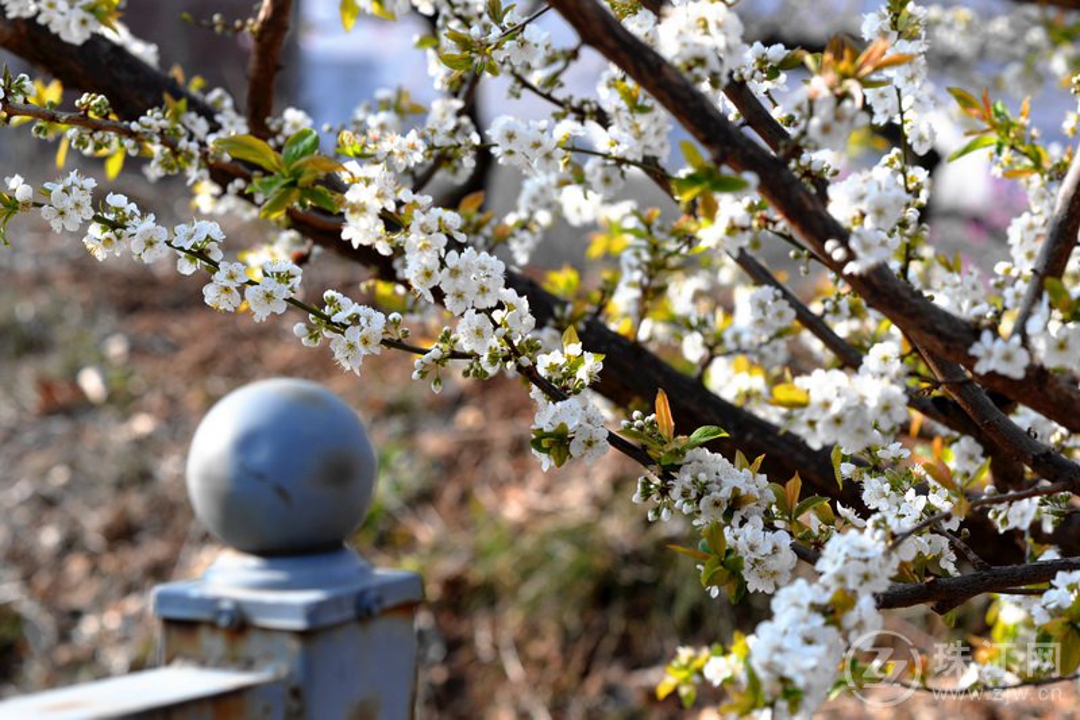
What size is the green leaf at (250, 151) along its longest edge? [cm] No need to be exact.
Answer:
4 centimetres
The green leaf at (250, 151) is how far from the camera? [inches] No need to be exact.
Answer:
33 inches
